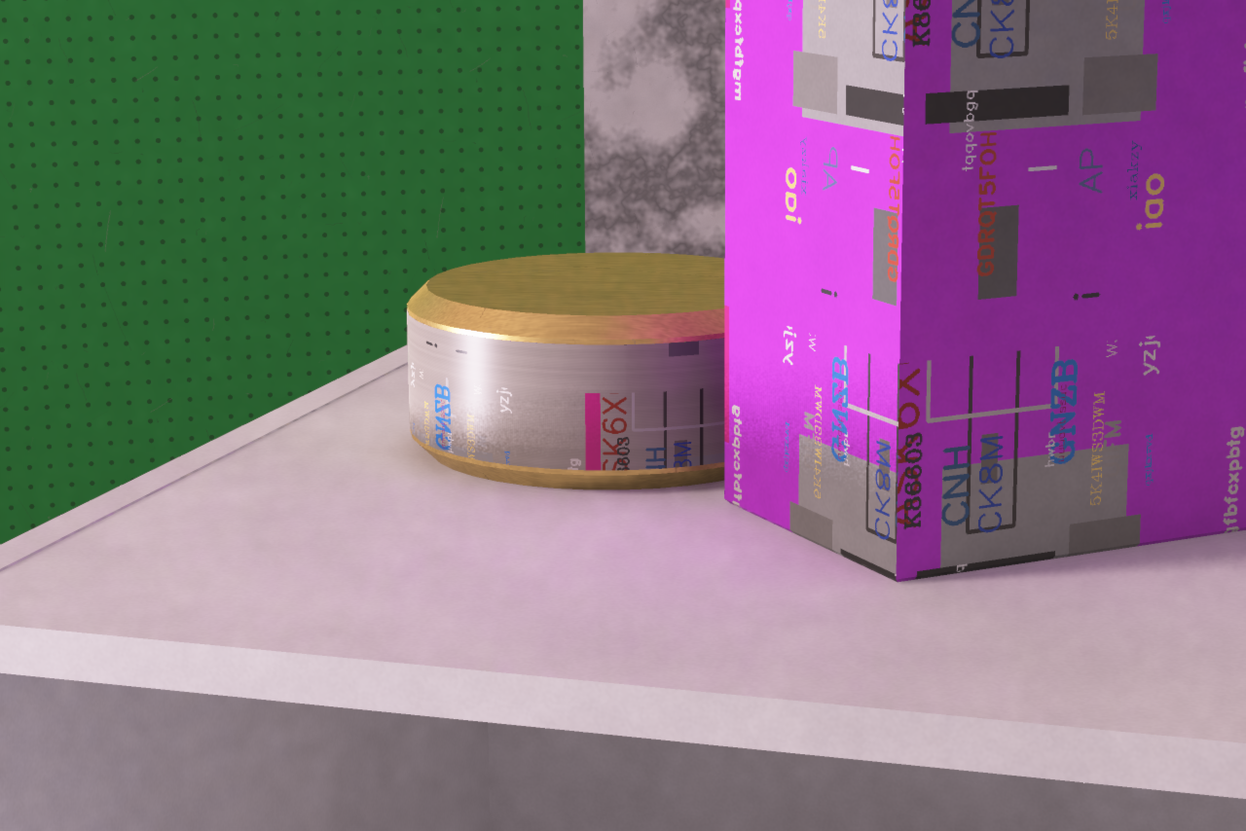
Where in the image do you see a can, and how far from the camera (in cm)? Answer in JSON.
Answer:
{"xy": [572, 370], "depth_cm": 51.9}

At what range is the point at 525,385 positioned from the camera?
1.714ft

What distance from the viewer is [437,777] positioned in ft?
2.25

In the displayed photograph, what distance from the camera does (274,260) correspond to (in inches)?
123.96

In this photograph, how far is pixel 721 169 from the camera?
8.742ft

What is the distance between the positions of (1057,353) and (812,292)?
1.77 inches

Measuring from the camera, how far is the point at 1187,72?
1.535 feet

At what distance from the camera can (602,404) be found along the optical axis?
0.52 m

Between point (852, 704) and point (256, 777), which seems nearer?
point (852, 704)

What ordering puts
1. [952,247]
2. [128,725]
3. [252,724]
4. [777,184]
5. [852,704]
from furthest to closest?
[252,724], [128,725], [777,184], [952,247], [852,704]

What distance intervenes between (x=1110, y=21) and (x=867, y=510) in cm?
9.4

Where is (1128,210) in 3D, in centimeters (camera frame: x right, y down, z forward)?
(8.9, -3.6, 46.8)

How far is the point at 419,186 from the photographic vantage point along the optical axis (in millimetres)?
3170

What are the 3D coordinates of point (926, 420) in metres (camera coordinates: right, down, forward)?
(0.052, 0.001, 0.458)

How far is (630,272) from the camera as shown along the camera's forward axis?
0.57 m

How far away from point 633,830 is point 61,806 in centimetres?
24.3

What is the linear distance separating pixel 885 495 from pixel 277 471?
142mm

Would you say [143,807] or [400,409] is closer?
[143,807]
